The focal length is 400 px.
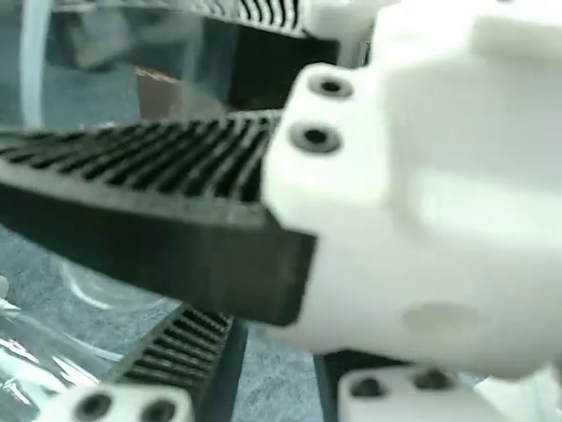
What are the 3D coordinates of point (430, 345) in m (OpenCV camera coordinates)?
(0.022, 0.020, 0.058)

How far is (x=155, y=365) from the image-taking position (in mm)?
85

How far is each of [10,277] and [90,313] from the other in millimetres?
48

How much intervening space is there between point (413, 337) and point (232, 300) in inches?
1.05

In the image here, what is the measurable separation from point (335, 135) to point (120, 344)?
187 mm

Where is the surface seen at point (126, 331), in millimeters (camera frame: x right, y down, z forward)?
(-78, 62, 201)

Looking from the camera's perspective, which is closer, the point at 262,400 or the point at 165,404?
the point at 165,404

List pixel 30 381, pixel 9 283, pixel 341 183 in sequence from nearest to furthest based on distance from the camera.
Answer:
pixel 341 183
pixel 30 381
pixel 9 283

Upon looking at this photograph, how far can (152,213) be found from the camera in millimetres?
49

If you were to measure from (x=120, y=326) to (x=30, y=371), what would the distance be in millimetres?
42

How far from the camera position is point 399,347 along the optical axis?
0.196 ft

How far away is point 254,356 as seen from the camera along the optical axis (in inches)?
8.07

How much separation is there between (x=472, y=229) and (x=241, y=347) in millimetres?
79

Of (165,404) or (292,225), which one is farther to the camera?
(165,404)

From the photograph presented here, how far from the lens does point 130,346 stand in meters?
0.197

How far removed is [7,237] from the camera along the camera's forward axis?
225mm

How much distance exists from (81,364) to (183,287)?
16.5 centimetres

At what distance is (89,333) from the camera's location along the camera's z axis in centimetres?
19.7

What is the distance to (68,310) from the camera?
0.666ft

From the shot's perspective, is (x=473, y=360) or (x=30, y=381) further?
(x=30, y=381)

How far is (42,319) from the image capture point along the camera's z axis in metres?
0.198

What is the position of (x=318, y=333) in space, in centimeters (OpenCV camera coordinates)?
(0.6, 1.9, 6.1)

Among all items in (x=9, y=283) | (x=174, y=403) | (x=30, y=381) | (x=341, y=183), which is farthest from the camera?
(x=9, y=283)
